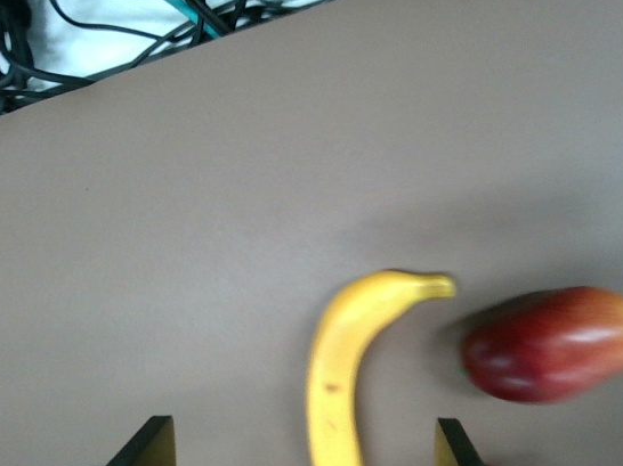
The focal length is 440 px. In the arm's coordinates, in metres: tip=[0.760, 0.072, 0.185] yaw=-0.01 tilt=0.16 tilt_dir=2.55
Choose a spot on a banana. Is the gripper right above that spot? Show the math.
Banana: pixel (345, 393)
Spot straight below the gripper: (345, 363)
Gap right in the image ≈ -0.001 m
Gap up in the image ≈ -0.021 m
Image right, in the arm's axes = (cos(yaw), sin(yaw)) = (cos(-0.01), sin(-0.01)) = (1.000, -0.010)
Image up, in the arm's axes = (-sin(yaw), cos(yaw)) = (0.010, 1.000)
Move = gap right × image right + gap up × image up = -0.001 × (1.000, -0.010) + (-0.021) × (0.010, 1.000) = (-0.001, -0.021) m
Goal = tip + move = (0.760, 0.072) + (-0.001, -0.021) = (0.759, 0.051) m
Length of the move = √((-0.001)² + (-0.021)²) = 0.021 m
Lined up (within 0.02 m)? 0.021 ≥ 0.02, so no
